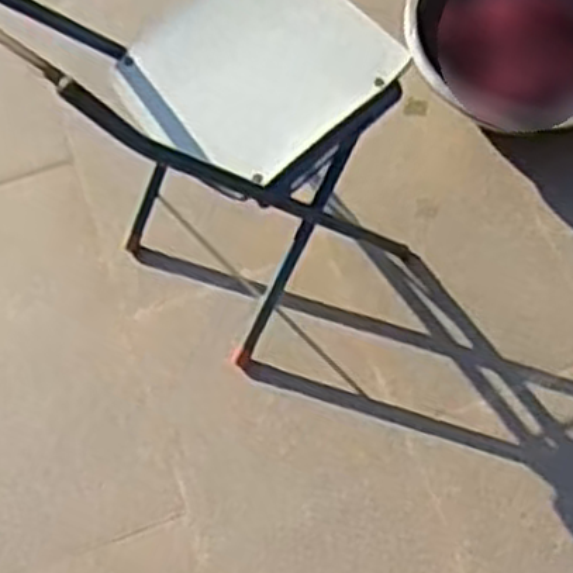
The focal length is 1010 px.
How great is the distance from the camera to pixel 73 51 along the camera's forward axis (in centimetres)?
128.8

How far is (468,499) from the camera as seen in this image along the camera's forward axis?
4.157ft

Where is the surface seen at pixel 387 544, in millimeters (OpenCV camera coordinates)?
(128, 330, 1259)

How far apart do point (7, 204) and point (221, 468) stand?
1.799 feet

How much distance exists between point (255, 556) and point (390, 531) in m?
0.177

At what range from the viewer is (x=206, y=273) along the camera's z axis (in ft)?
4.871

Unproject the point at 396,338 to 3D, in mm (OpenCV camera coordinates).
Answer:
(153, 72, 1397)

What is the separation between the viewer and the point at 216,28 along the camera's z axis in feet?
4.234

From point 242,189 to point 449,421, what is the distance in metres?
0.417

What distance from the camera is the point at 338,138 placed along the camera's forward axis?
1.202 metres

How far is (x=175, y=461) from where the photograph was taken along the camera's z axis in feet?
4.424

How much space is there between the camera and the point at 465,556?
1.227 meters

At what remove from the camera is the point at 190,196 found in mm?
1444

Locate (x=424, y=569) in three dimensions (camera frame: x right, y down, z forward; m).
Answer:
(0.172, 0.357, 1.231)

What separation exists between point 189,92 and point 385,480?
53.6 centimetres

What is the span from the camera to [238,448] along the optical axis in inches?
53.16
